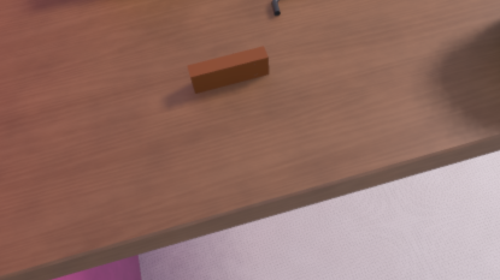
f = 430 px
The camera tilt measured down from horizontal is 56°.
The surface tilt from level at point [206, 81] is 90°.
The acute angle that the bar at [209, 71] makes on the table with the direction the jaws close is 16°.
